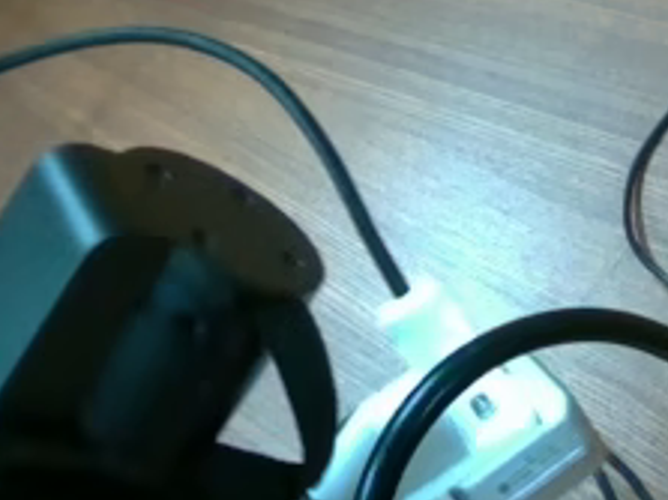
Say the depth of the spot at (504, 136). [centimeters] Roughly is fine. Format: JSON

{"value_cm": 48}

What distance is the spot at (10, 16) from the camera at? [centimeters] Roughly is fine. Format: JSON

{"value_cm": 76}

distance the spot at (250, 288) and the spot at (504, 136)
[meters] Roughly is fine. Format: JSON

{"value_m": 0.31}

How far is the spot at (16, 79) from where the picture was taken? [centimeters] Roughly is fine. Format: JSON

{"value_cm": 71}

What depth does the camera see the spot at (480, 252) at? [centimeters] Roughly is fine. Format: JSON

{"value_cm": 46}

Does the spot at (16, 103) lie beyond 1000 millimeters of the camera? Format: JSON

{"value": false}

